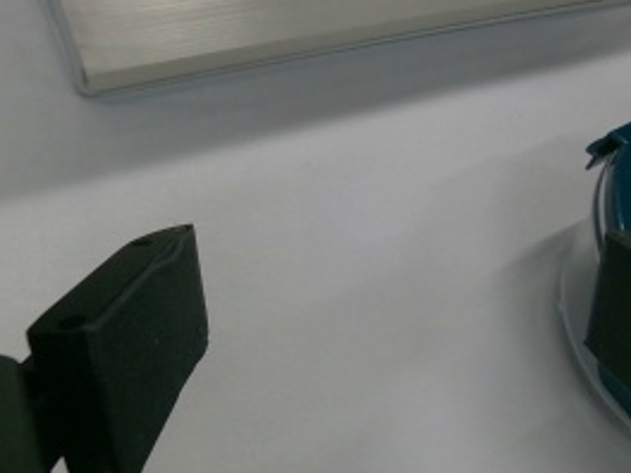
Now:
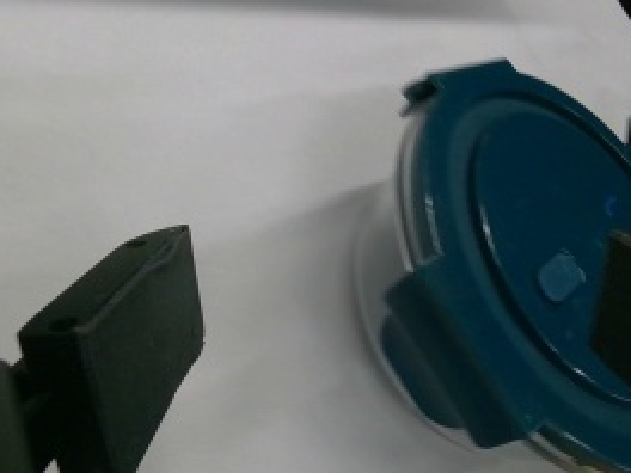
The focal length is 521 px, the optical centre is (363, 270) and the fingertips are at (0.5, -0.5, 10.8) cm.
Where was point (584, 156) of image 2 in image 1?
out of view
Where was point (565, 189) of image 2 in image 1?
out of view
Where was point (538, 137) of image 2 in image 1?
out of view
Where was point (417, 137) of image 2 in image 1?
[606, 185]
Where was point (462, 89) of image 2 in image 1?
out of view
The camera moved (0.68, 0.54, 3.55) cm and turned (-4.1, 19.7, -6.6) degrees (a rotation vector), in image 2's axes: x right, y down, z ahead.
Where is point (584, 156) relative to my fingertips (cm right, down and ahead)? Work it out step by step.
Match in image 1: out of view, so can't triangulate
Estimated depth ≈ 19.9 cm
Right of the camera = (x - centre x) × depth / focal length = (584 - 363) × 19.9 / 521 = 8.4 cm
Down from the camera = (y - centre y) × depth / focal length = (156 - 270) × 19.9 / 521 = -4.4 cm
Offset = (right, down, depth) - fingertips = (8.4, -4.4, 19.9) - (0.5, -0.5, 10.8) = (7.9, -3.9, 9.1) cm
Would the fingertips close on that exact spot? no
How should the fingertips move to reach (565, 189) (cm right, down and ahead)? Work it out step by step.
Match in image 1: out of view, so can't triangulate
Estimated depth ≈ 18.2 cm
Right of the camera = (x - centre x) × depth / focal length = (565 - 363) × 18.2 / 521 = 7.1 cm
Down from the camera = (y - centre y) × depth / focal length = (189 - 270) × 18.2 / 521 = -2.8 cm
Offset = (right, down, depth) - fingertips = (7.1, -2.8, 18.2) - (0.5, -0.5, 10.8) = (6.6, -2.3, 7.4) cm
Would the fingertips close on that exact spot? no
